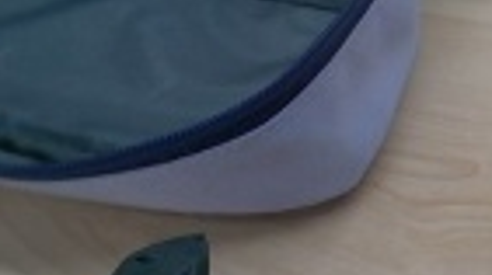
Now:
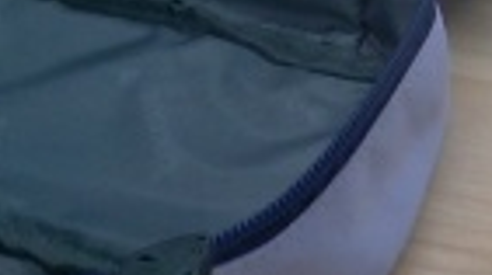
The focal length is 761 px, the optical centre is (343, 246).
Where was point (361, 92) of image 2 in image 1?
[342, 23]
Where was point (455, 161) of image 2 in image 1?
[427, 86]
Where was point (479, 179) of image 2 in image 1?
[449, 100]
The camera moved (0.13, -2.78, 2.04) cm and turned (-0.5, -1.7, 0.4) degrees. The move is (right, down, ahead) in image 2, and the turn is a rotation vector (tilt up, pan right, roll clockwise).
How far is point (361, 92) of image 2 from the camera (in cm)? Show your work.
In image 1: (342, 23)
Lens distortion: small
With the camera's turn undone = (342, 23) rotated by (0.5, 1.7, -0.4) degrees = (363, 16)
Parallax in y = 16 - 92 = -76 px
Pixels from centre = 16 - 246 = -230 px
Depth = (focal length × move down - pixels from centre × move ahead) / parallax = (761 × (-2.78) - (-230) × 2.04) / (-76) = (-2115.58 - (-469.2)) / (-76) = -1646.38 / (-76) = 21.7 cm
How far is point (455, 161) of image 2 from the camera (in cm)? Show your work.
In image 1: (427, 86)
Lens distortion: small
With the camera's turn undone = (427, 86) rotated by (0.5, 1.7, -0.4) degrees = (449, 78)
Parallax in y = 78 - 161 = -83 px
Pixels from centre = 78 - 246 = -168 px
Depth = (focal length × move down - pixels from centre × move ahead) / parallax = (761 × (-2.78) - (-168) × 2.04) / (-83) = (-2115.58 - (-342.72)) / (-83) = -1772.86 / (-83) = 21.4 cm
